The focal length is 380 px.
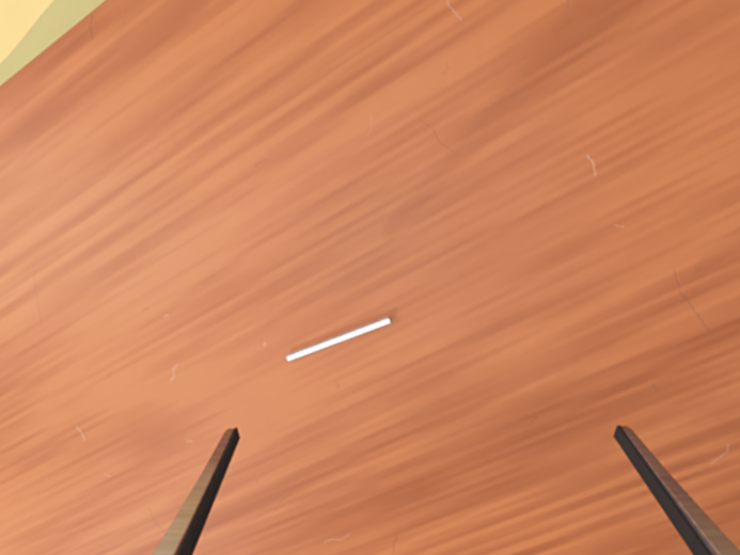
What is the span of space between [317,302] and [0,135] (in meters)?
0.142

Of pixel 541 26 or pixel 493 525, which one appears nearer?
pixel 541 26

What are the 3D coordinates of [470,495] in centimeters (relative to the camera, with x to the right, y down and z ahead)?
(4.0, 8.6, 14.9)

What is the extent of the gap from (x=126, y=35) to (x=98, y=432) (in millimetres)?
162

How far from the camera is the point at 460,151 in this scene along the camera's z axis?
128 mm

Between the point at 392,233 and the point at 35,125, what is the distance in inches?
5.69

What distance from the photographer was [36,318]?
0.161 m

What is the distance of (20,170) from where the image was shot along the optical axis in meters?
0.150

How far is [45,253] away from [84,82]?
0.229ft

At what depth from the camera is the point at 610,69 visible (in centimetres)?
11.8

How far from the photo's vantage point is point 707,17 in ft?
0.370

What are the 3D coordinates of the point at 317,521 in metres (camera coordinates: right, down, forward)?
(-0.022, 0.104, 0.160)

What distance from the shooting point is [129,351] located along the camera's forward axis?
158 millimetres

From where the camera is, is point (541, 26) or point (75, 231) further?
point (75, 231)

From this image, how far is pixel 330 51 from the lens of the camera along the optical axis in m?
0.128

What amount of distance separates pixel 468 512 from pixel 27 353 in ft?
0.653

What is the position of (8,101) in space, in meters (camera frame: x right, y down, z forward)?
(-0.140, -0.068, 0.146)

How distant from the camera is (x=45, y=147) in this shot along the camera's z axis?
14.7 cm

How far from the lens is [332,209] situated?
137 mm

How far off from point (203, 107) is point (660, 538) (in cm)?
23.4
